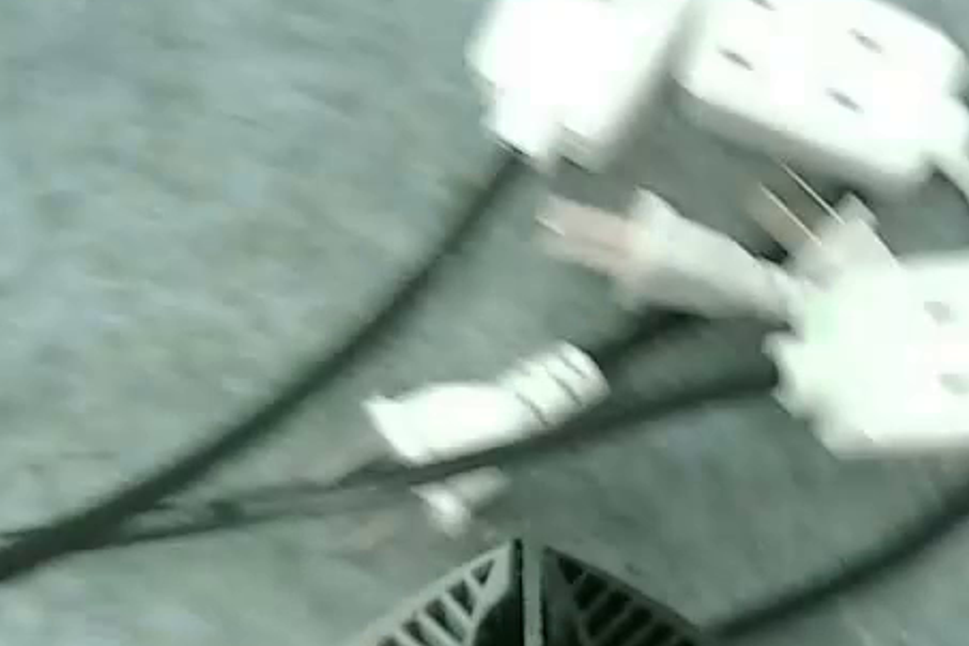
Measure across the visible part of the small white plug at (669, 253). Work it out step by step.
Actual size ≈ 1.8 cm
Opposite edges: (642, 302), (688, 220)
Apparent size = √((688 − 642)² + (302 − 220)²) = 94 px
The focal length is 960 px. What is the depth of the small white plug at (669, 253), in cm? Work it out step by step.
Distance = focal length × actual size / apparent size = 960 × 1.8 / 94 = 18.4 cm
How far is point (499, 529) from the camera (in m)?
0.172
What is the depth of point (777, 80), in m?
0.185
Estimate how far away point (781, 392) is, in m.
0.166
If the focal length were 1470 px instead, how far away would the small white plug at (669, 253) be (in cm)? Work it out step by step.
Distance = focal length × actual size / apparent size = 1470 × 1.8 / 94 = 28.1 cm
